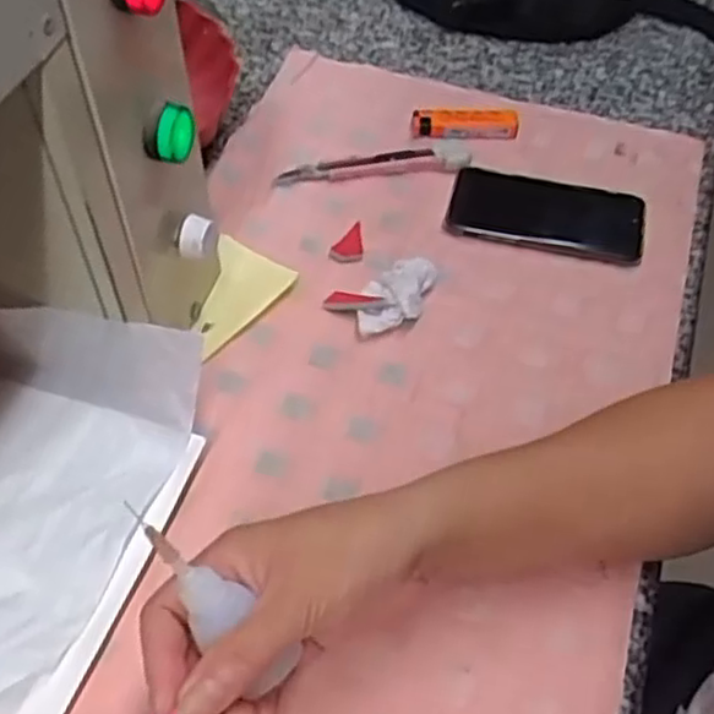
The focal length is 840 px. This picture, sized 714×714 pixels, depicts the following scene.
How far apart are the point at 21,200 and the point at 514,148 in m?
0.37

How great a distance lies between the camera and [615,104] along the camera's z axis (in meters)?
0.69

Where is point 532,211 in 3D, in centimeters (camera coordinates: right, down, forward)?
(12.4, -10.3, 59.2)

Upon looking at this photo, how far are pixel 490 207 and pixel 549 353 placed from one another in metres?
0.12

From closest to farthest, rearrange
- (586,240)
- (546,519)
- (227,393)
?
(546,519), (227,393), (586,240)

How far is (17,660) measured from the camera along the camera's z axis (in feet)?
1.24

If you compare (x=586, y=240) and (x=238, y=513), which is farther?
(x=586, y=240)

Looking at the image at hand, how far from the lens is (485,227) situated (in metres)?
0.58

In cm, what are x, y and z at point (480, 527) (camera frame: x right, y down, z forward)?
(5.6, 7.7, 37.6)

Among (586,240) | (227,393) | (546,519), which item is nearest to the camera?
(546,519)

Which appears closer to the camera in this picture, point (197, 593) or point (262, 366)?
point (197, 593)

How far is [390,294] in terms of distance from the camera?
535 millimetres

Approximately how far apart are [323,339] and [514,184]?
19.9 cm

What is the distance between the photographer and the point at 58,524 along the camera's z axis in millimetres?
428

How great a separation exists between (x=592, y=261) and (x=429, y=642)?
29.3 centimetres

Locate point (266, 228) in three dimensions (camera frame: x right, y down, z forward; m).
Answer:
(-0.063, -0.091, 0.605)

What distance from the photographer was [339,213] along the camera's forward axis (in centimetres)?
60.8

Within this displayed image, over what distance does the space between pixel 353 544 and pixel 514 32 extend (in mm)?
555

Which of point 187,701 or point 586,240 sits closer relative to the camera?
point 187,701

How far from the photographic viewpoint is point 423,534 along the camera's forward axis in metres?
0.36

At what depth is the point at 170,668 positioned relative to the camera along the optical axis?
33.3 cm

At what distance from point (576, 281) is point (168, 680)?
14.48 inches

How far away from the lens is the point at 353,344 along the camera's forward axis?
0.52 m
